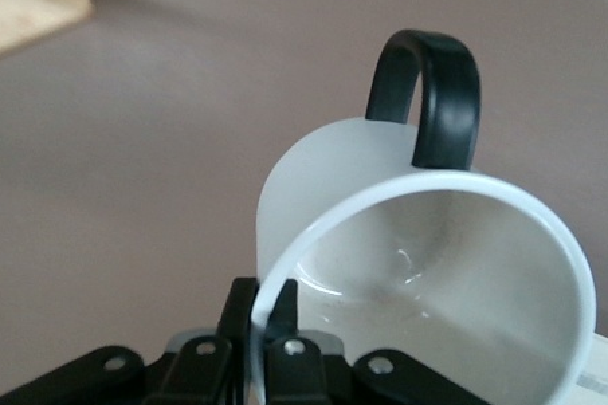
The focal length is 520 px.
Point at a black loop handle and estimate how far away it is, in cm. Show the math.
Pixel: (435, 56)
Edges: (414, 165), (436, 34)
Span in the image = √((436 - 414)² + (165 - 34)²) = 133 px
Actual span ≈ 3.8 cm
Distance = focal length · actual span / span in the image = 520 · 3.8 / 133 = 14.9 cm
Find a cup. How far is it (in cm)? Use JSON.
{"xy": [415, 252], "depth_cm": 22.0}
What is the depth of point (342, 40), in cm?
48.9
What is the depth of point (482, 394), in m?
0.168
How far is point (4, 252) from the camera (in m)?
0.496
